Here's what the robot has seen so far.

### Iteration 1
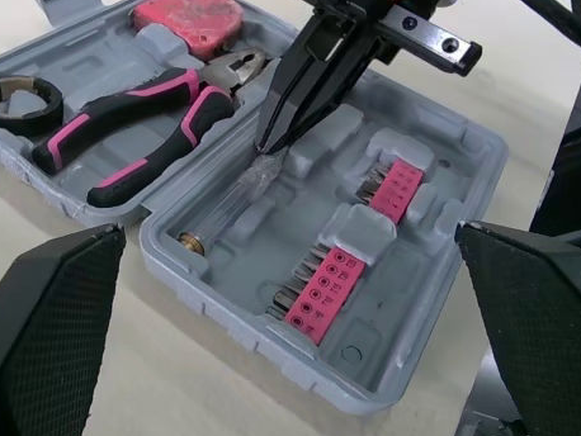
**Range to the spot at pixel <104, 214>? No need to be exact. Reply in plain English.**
The depth is 8 in.

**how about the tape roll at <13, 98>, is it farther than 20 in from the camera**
no

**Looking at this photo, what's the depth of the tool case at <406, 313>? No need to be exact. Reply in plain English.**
Estimated at 9 in.

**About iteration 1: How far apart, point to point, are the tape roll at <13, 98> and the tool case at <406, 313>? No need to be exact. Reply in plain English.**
Best guess: 9 in.

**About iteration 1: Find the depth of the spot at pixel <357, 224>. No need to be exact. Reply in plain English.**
It's about 9 in away.


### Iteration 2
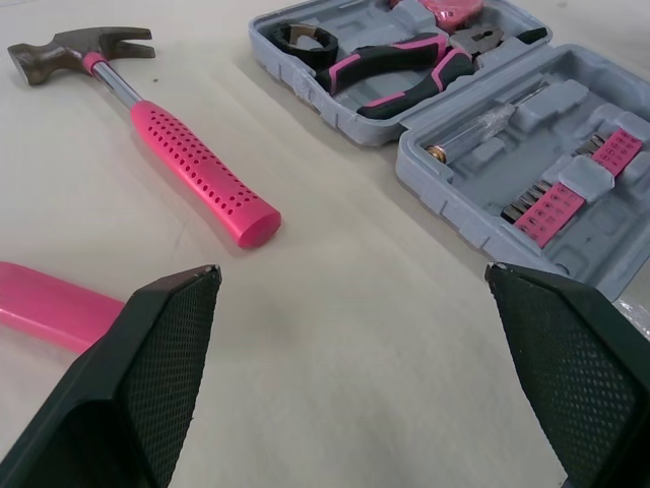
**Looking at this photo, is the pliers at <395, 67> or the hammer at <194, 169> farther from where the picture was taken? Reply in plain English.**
The pliers.

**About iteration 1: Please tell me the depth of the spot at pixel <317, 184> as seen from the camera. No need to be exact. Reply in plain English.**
That's 10 in.


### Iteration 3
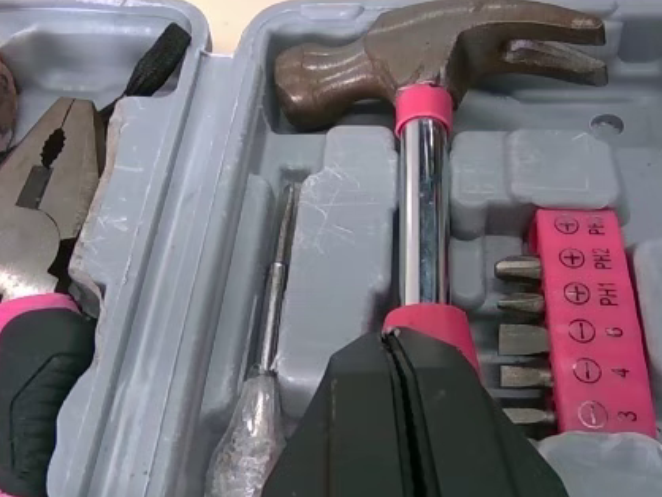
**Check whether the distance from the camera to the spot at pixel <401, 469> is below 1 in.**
no

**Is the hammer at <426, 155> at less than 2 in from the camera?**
no

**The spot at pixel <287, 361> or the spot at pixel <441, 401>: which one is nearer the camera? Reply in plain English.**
The spot at pixel <441, 401> is closer.


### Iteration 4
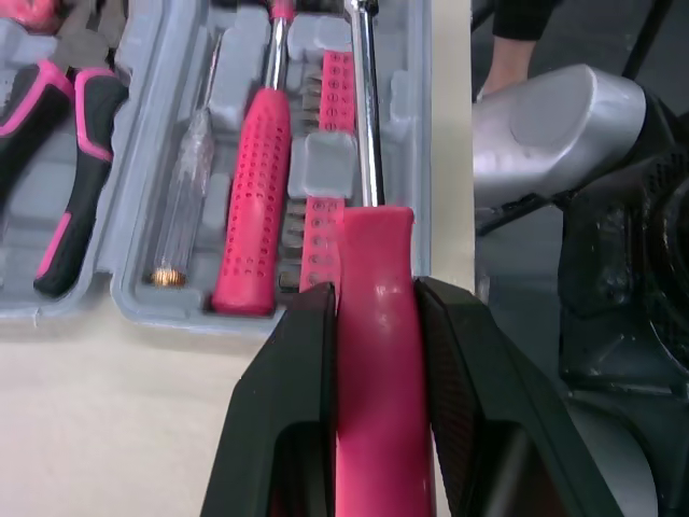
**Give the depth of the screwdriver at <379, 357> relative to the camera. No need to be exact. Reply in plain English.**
About 3 in from the camera.

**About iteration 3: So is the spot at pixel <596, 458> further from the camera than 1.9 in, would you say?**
yes

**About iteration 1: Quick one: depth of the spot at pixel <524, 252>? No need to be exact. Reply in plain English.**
3 in from the camera.


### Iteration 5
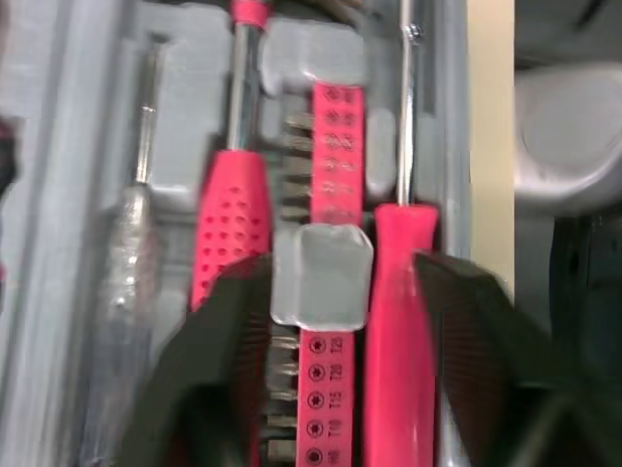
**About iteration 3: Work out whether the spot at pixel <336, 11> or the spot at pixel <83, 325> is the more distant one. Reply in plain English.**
The spot at pixel <336, 11> is farther.


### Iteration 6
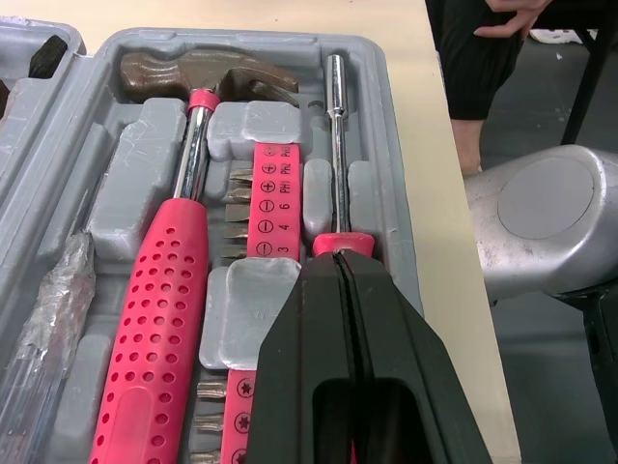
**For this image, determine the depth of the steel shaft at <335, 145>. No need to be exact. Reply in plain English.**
Somewhere near 5 in.

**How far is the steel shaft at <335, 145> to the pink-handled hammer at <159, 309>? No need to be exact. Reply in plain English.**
roughly 3 in

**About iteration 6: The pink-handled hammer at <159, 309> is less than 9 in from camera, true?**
yes

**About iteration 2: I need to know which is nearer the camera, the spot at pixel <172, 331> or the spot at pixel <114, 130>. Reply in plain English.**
The spot at pixel <172, 331> is closer.

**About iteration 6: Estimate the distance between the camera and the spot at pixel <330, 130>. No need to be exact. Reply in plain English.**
Roughly 6 in from the viewpoint.

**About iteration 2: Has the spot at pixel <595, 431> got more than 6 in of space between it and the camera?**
no

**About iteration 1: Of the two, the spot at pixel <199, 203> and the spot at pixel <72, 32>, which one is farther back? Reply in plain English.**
That's the spot at pixel <72, 32>.

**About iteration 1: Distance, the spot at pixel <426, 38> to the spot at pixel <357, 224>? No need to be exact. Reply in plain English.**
Around 3 in.

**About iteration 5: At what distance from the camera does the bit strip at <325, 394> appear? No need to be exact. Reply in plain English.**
It's 4 in away.

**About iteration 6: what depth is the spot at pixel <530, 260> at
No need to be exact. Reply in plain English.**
It's about 9 in away.

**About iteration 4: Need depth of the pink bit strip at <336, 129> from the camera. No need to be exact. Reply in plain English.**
Looks like 7 in.

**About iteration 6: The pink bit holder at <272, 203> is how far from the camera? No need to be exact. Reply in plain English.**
I'd estimate 5 in.

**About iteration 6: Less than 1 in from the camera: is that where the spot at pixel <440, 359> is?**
no

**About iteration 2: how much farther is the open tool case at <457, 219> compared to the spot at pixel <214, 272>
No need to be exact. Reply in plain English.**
The open tool case at <457, 219> sits 3 in further back.

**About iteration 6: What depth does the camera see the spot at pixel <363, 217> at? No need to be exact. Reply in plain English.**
It's roughly 5 in from the lens.

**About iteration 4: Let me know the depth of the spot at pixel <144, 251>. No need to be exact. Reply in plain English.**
Depth: 7 in.

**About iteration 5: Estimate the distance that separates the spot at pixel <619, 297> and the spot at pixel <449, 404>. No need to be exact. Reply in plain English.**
Estimated: 6 in.

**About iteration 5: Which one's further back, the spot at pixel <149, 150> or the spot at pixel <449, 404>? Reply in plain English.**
the spot at pixel <149, 150>

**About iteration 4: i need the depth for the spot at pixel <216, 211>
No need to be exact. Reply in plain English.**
Roughly 7 in from the viewpoint.

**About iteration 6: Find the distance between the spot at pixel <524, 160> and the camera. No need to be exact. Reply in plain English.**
I'd estimate 10 in.

